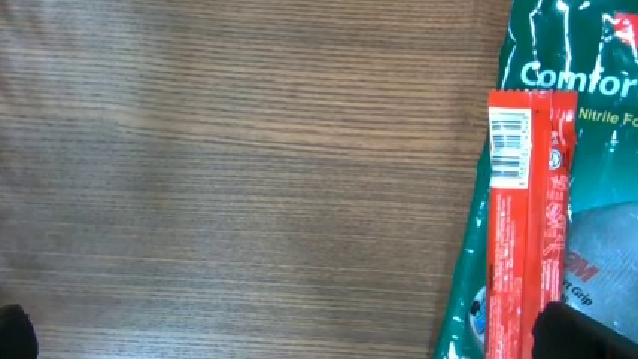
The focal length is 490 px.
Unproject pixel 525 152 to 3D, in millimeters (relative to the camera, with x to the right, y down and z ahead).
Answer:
(81, -11, 196)

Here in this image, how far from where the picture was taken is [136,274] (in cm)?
22.6

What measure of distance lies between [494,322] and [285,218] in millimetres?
97

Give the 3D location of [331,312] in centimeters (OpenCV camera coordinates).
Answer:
(0.5, 6.1, 22.5)

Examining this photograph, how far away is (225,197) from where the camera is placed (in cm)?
22.1

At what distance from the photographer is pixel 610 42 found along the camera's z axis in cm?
19.0

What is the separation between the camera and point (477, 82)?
0.213 metres

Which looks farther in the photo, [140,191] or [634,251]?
[140,191]

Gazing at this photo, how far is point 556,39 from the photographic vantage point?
196 millimetres

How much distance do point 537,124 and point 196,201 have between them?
0.149m

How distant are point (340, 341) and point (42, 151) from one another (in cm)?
16.7

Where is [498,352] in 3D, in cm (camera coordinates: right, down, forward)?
(7.3, 7.0, 20.5)

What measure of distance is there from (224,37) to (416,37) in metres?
0.085

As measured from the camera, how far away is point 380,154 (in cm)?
21.8

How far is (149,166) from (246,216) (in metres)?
0.051

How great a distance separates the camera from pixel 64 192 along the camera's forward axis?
0.223 metres

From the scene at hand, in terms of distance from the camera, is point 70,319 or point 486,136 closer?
point 486,136

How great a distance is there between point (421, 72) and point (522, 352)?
0.123 metres

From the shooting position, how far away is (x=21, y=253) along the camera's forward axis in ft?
0.744

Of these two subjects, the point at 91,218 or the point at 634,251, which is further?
the point at 91,218

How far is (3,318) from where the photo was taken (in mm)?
83
